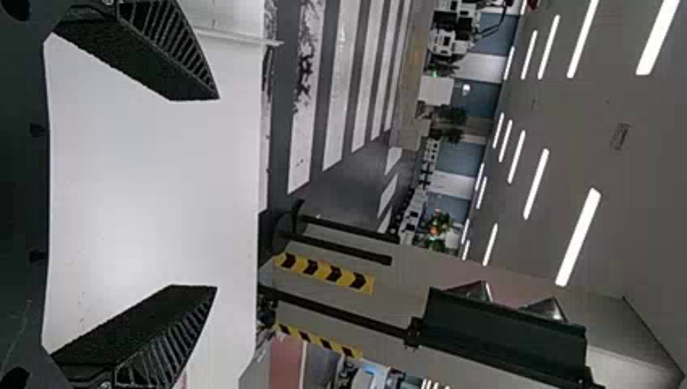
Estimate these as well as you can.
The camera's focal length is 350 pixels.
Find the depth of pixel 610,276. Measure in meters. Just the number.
3.06
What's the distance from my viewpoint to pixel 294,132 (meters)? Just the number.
2.60
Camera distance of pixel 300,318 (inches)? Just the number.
112
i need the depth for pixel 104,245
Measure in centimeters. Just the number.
42
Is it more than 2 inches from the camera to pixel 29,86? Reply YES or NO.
YES
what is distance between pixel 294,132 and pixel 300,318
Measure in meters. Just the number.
1.49
